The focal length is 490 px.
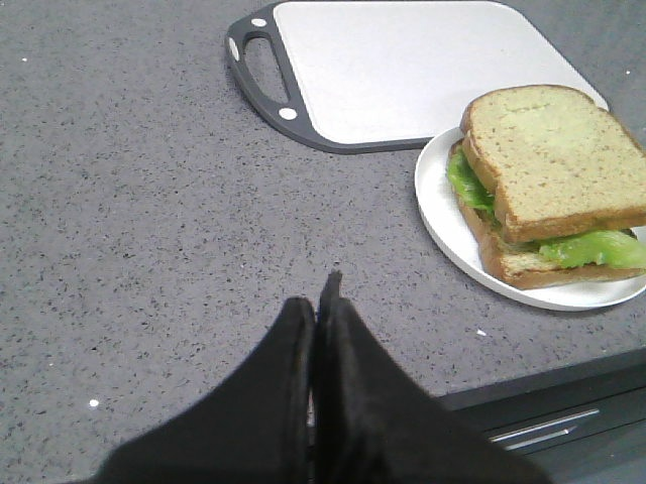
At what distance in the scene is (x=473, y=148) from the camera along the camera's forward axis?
351mm

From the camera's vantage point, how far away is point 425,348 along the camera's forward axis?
302 millimetres

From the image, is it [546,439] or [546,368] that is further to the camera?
[546,439]

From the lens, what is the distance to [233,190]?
36.8 cm

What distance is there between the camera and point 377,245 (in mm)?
350

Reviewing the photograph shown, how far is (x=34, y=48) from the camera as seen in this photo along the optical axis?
1.480 ft

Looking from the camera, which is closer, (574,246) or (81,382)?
(81,382)

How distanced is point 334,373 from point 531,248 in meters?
0.276

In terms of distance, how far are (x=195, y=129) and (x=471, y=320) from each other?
0.849 feet

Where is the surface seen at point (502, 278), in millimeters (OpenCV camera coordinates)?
(115, 38, 320)

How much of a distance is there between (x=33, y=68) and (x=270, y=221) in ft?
0.864

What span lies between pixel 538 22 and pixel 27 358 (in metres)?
0.621

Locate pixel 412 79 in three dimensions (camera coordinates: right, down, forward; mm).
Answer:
(86, -137, 484)

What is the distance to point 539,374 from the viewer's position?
0.997ft

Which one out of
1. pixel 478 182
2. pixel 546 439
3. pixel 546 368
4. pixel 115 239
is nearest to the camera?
pixel 546 368

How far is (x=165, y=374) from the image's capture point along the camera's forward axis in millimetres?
274

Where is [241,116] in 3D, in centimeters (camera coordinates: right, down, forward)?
(-7.0, -8.9, 42.5)

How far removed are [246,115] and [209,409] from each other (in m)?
0.378

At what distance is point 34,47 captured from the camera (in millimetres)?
451

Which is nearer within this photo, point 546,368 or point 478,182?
point 546,368

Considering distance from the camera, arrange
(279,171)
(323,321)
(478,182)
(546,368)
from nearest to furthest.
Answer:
(323,321) → (546,368) → (478,182) → (279,171)

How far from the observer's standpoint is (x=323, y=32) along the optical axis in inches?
20.49

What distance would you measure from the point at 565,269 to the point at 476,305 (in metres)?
0.061
